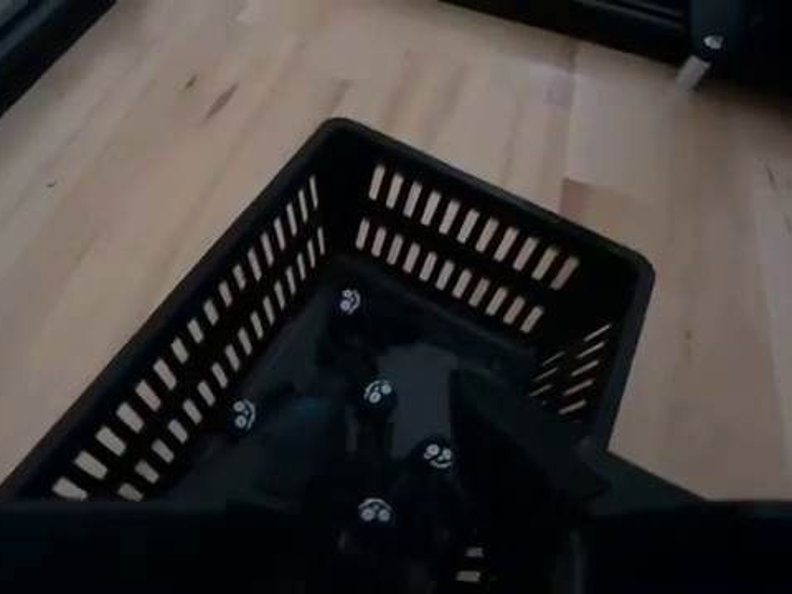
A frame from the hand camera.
Question: How far apart sideways are the gripper tips and the basket at 490,266, and in what direction? Roughly is fine.
Answer: 3 cm to the right.

Question: How far is the basket at 490,266 in front of your fingers, counting only the direction they point? Roughly is fine.
Answer: 8 cm.

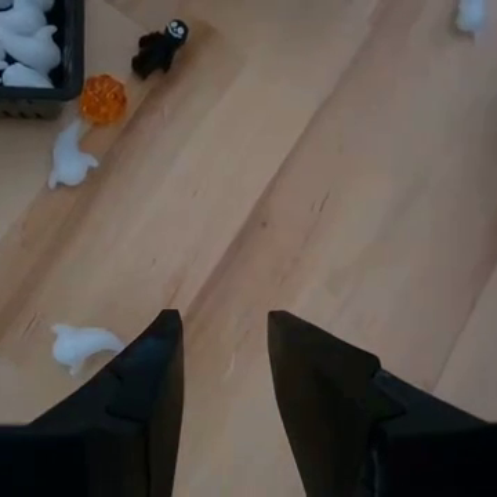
Question: How far apart sideways are the gripper tips and the loose white ghost at 83,344, and in what direction? Roughly is fine.
Answer: 6 cm to the left.

Question: How far is the loose white ghost at 83,344 in front of your fingers, counting only the direction they point? Roughly is fine.
Answer: 9 cm.

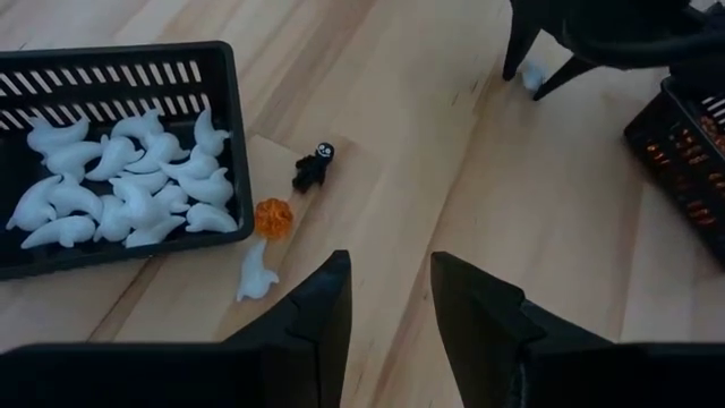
Question: How far apart sideways are the gripper tips and the orange pumpkin at 274,218, and in what direction? Roughly is fine.
Answer: 6 cm to the left.

Question: How far is the orange pumpkin at 274,218 in front of your fingers, counting only the direction they point? Roughly is fine.
Answer: 11 cm.

